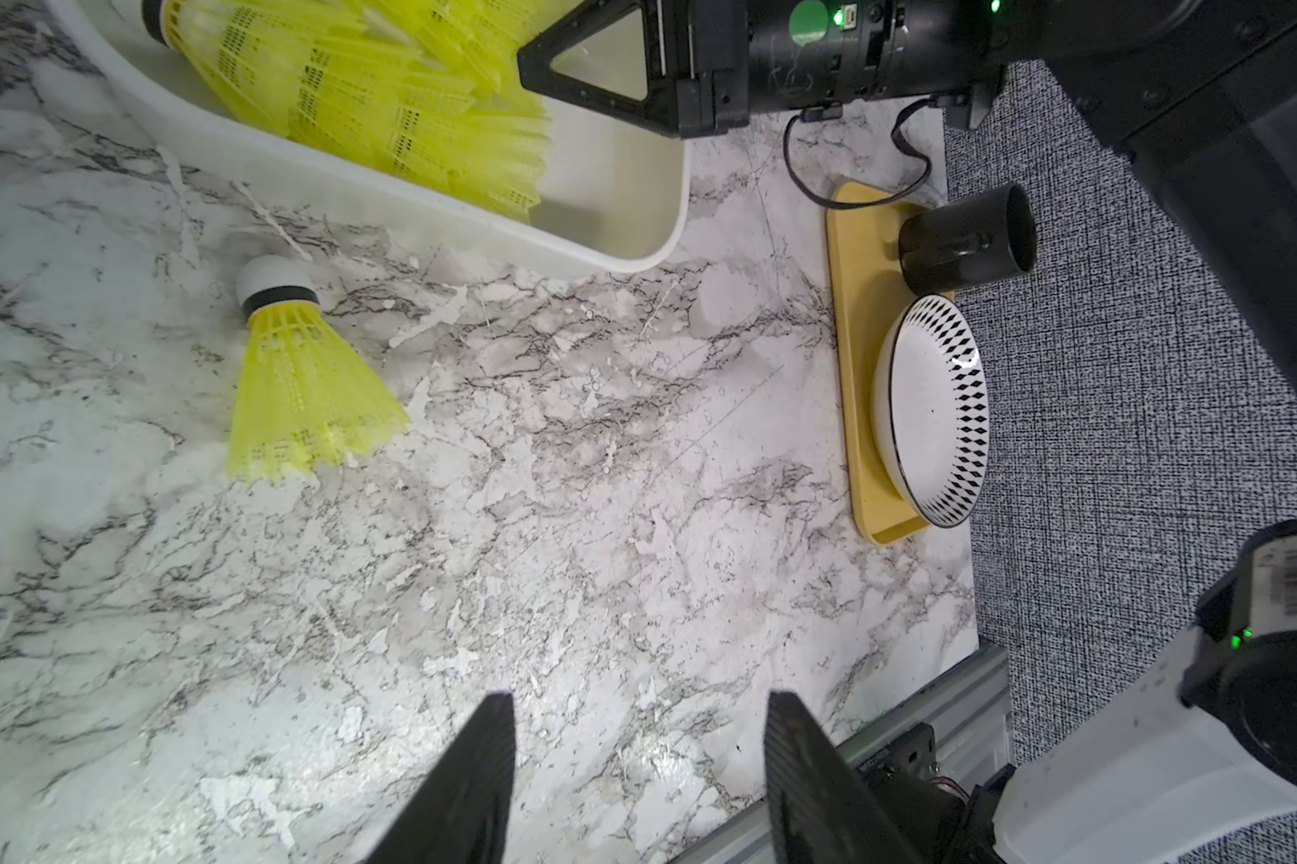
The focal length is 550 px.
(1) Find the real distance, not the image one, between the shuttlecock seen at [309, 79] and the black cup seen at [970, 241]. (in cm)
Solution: 52.7 centimetres
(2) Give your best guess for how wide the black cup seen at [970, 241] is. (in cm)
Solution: 7.5 centimetres
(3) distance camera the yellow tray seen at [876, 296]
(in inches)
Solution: 20.7 inches
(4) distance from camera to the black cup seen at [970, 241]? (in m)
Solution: 0.508 metres
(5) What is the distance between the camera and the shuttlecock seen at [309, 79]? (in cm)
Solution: 21.3 centimetres
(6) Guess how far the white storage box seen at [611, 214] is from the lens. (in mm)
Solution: 333 millimetres
